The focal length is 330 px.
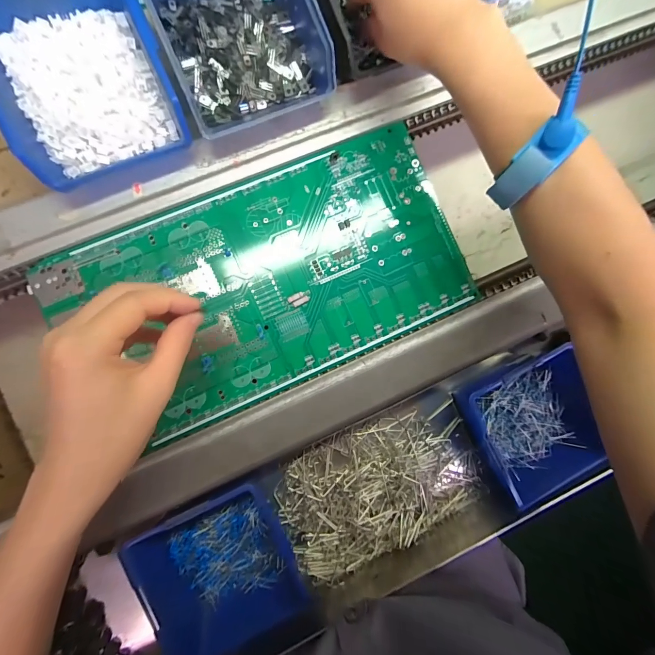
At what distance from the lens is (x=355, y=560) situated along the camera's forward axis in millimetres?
335

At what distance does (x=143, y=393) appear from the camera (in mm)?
184

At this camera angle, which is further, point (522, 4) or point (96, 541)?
point (522, 4)

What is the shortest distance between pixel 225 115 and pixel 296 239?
0.406 ft

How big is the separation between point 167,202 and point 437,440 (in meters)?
0.356

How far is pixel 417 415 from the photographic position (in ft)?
1.170

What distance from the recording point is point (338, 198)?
306 millimetres

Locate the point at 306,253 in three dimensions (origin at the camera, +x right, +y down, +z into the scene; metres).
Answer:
(-0.019, -0.068, 0.301)

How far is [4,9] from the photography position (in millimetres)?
234

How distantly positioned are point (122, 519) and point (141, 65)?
1.193 ft

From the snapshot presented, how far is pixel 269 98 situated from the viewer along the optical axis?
0.292m

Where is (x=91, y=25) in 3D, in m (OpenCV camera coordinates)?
(-0.182, -0.233, 0.252)

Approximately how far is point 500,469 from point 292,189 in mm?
348

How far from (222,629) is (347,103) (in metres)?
0.497

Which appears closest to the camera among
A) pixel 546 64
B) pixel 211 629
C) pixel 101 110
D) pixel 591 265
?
pixel 591 265

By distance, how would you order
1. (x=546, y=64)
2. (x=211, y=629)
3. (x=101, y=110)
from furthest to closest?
(x=546, y=64)
(x=211, y=629)
(x=101, y=110)

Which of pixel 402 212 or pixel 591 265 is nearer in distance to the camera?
pixel 591 265

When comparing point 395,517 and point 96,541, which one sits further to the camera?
point 395,517

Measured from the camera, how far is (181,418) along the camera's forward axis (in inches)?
11.19

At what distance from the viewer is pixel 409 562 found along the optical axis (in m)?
0.333

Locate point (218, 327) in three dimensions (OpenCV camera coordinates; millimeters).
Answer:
(-98, 0, 293)

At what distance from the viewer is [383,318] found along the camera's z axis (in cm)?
30.5

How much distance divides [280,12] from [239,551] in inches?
19.63
